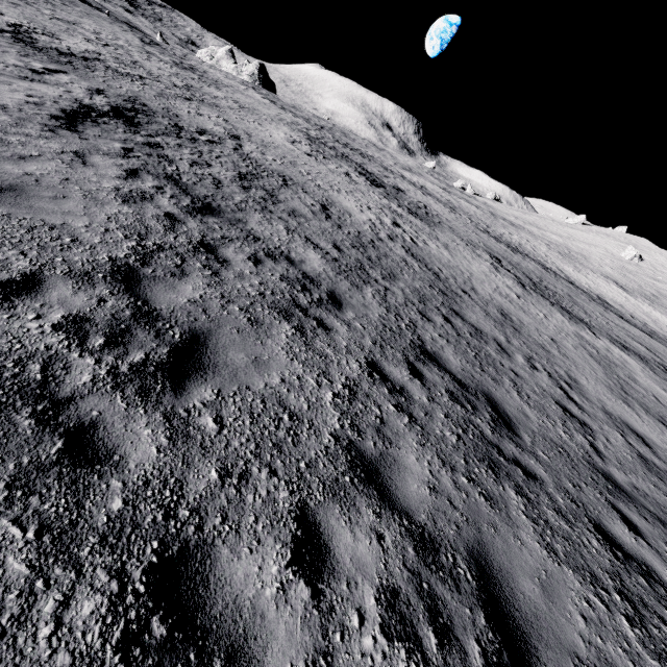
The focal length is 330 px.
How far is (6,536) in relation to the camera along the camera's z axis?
2002mm

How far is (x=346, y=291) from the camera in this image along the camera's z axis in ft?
27.1

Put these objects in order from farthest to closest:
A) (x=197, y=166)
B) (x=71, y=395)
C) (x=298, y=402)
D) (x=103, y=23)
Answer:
1. (x=103, y=23)
2. (x=197, y=166)
3. (x=298, y=402)
4. (x=71, y=395)

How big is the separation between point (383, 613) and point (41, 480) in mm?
2707

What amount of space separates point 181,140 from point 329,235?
7298mm

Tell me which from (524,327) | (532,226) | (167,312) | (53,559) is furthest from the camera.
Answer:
(532,226)

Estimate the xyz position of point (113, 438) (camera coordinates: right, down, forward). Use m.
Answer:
(-1.85, 0.88, 2.79)

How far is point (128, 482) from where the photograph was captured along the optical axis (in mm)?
2576

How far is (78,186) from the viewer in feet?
20.8

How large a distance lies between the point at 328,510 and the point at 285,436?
881 mm

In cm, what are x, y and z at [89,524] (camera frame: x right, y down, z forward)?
(-164, 128, 224)

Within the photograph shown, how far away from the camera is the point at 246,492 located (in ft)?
9.61

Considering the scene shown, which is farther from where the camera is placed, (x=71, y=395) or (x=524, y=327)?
(x=524, y=327)

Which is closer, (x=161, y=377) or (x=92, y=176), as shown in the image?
(x=161, y=377)

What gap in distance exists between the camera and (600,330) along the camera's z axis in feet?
64.2

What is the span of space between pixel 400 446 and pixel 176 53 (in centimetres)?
6695

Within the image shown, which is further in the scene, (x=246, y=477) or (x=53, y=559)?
(x=246, y=477)

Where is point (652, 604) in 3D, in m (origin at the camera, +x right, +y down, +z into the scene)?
(3.94, 3.35, 4.11)

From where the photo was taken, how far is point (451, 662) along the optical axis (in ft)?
8.39

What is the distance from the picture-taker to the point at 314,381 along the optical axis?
4.66 meters

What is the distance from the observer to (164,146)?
11.4 metres

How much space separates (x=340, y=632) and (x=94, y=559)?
1.74 metres

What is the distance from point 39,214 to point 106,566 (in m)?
5.29
